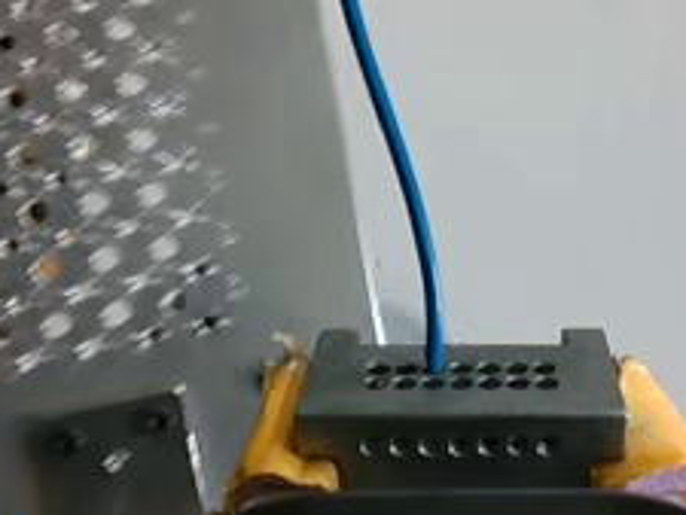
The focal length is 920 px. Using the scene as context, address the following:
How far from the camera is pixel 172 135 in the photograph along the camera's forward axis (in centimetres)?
34.5

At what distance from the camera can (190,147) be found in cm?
34.6

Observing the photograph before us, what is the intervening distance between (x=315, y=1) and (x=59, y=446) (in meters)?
0.186

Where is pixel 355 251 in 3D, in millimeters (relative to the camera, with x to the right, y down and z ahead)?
(5, -2, 355)

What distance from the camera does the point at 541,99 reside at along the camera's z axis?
390 millimetres

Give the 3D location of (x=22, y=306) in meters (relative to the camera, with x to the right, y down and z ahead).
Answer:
(-0.111, 0.017, 0.336)

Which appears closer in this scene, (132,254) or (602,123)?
(132,254)

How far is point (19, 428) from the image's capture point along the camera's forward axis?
0.334 m

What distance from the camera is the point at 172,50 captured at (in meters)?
0.346

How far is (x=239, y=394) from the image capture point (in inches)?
13.64

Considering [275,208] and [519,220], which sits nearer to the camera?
[275,208]

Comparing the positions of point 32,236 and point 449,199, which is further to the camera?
point 449,199

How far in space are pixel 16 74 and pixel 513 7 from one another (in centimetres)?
19.7

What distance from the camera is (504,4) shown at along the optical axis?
1.270 feet

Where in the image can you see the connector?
(461,406)

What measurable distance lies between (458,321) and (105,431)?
0.474 feet

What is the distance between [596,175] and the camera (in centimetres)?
39.4

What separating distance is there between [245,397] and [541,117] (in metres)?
0.171
